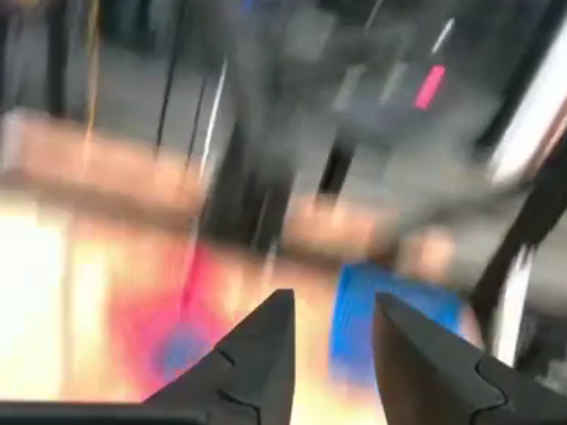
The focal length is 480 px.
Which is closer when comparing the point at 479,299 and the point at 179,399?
the point at 179,399

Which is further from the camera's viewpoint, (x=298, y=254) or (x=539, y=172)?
(x=298, y=254)

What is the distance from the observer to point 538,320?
788mm

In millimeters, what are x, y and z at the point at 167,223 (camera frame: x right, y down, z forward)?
(-195, 19, 801)

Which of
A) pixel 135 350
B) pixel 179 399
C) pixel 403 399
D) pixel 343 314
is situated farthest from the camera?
pixel 343 314

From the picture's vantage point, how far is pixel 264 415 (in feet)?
0.196

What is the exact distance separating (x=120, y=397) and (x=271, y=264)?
0.333m

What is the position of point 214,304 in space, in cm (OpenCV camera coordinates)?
(-9.7, 13.0, 66.7)

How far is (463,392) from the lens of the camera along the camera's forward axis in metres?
0.062

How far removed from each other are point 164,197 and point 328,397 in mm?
443

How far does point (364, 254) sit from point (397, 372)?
76.0 cm

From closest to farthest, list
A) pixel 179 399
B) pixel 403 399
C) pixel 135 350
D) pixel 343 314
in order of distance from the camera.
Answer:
pixel 179 399 < pixel 403 399 < pixel 135 350 < pixel 343 314

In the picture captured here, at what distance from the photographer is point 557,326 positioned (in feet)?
2.534

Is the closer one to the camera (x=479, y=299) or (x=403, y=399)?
(x=403, y=399)

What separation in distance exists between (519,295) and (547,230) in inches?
3.93

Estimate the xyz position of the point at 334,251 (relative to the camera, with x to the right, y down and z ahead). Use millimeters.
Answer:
(89, 68, 826)

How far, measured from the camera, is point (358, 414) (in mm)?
573

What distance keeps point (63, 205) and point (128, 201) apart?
101mm

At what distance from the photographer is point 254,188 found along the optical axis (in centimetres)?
62.7

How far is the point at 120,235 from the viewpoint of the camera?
74.8 centimetres

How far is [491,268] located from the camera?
642 mm

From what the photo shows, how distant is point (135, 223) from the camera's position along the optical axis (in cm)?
78.2

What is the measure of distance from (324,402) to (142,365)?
0.223 m
